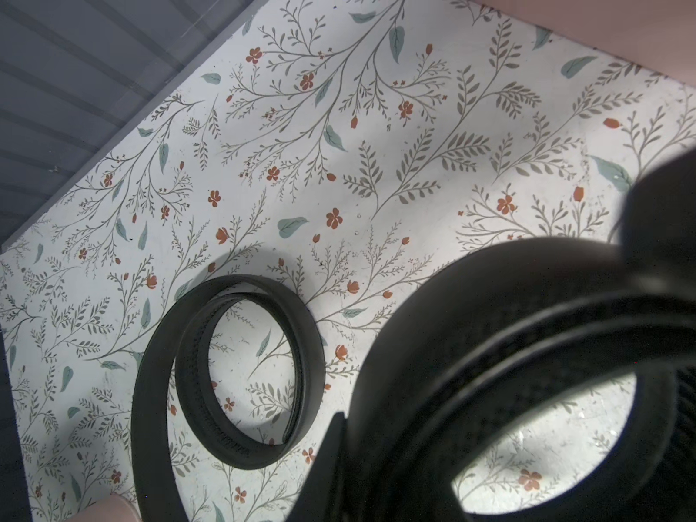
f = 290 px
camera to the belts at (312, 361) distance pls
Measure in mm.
around 239 mm
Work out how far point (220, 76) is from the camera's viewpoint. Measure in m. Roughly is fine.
around 0.33 m
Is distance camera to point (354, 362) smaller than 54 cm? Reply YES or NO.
YES
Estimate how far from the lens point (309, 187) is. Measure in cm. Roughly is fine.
around 28 cm
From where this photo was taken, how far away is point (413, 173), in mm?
around 241 mm
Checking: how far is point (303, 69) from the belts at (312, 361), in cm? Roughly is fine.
around 26 cm
